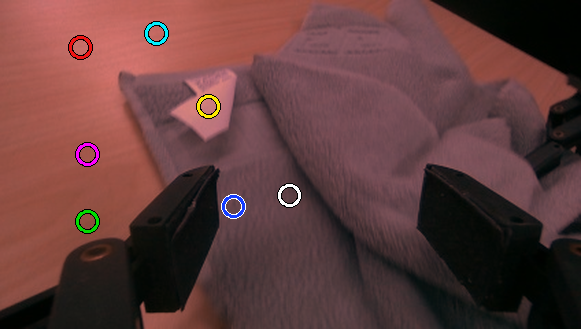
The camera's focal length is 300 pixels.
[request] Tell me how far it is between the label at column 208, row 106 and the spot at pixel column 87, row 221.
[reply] Approx. 9.9 cm.
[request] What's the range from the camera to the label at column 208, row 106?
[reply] Approx. 20.1 cm.
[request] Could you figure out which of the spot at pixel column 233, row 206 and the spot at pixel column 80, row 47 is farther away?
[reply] The spot at pixel column 80, row 47.
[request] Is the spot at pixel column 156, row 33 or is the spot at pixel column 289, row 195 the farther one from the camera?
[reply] The spot at pixel column 156, row 33.
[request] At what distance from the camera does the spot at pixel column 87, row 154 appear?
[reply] Approx. 16.1 cm.
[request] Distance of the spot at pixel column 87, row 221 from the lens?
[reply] Approx. 14.0 cm.
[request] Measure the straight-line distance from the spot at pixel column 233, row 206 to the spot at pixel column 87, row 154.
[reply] Approx. 8.5 cm.
